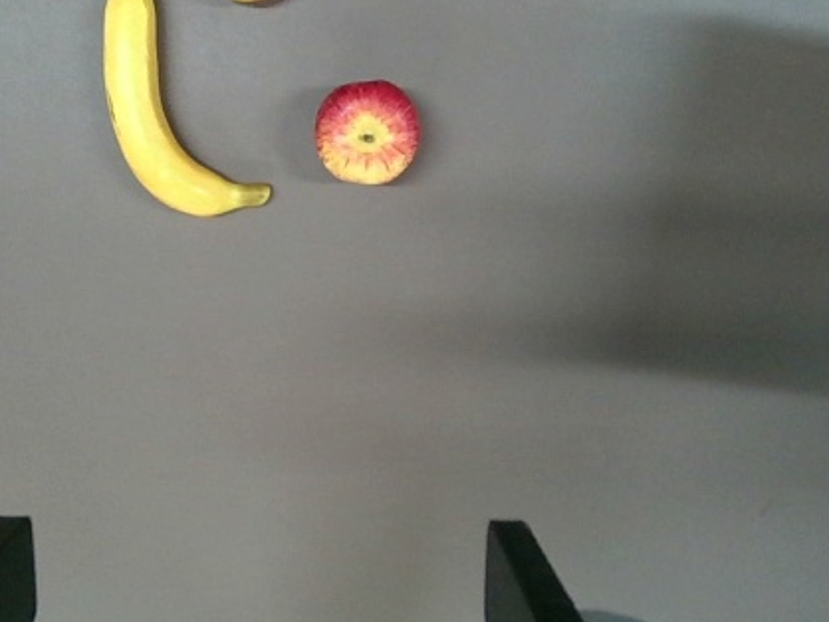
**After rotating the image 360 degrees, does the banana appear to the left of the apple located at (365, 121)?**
yes

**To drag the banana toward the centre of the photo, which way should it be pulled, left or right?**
right

